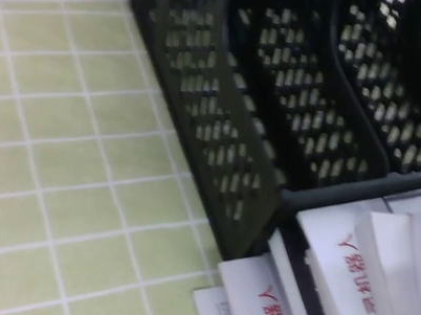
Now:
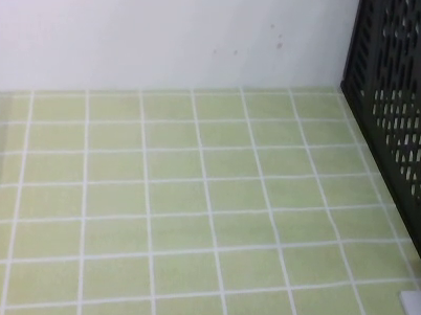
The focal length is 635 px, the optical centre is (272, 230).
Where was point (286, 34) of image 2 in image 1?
out of view
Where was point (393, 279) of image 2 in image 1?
[186, 275]
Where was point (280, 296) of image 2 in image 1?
[52, 312]
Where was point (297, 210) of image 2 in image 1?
[75, 189]
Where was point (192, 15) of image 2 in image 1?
out of view
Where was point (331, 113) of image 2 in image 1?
[116, 43]
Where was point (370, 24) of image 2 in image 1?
out of view
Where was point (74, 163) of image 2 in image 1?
out of view
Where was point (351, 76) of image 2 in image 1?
out of view
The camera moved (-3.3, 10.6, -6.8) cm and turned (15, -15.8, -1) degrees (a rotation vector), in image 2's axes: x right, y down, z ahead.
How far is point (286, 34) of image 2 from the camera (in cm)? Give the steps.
In image 1: out of view, so can't triangulate
Depth ≈ 61.4 cm
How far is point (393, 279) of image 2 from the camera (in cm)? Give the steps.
In image 1: (186, 275)
Lens distortion: small
Corrected for the turn = (186, 275) rotated by (-15, 15.8, 1) degrees = (361, 450)
Shift in y = 450 − 279 = 171 px
Pixels from centre = 450 − 230 = 220 px
Depth = (focal length × move down − pixels from centre × move ahead) ÷ shift = (635 × 10.6 − 220 × (-6.8)) ÷ 171 = (6731 − (-1496)) ÷ 171 = 8227 ÷ 171 = 48.1 cm
